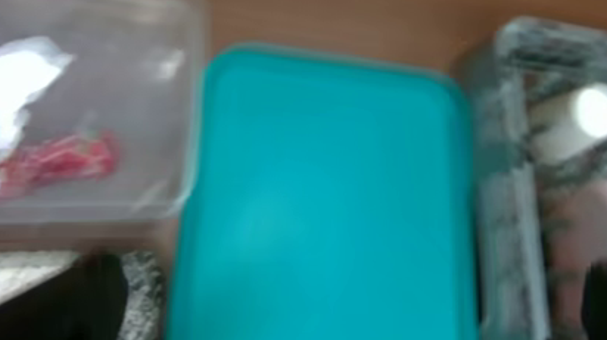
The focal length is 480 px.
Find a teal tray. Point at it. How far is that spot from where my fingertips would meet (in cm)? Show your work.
Where the fingertips would meet: at (351, 277), depth ≈ 9.5 cm
Teal tray: at (323, 283), depth ≈ 47.5 cm
Ahead = object depth - fingertip depth = 47.5 - 9.5 = 38.0 cm
Right of the fingertips ≈ -3.1 cm
Down from the fingertips ≈ 14.0 cm
Total distance = √(ahead² + right² + down²) = √(38.0² + (-3.1)² + 14.0²) = 40.6 cm
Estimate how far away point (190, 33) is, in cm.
49.6
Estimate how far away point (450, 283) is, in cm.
52.0
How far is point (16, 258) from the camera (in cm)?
39.6
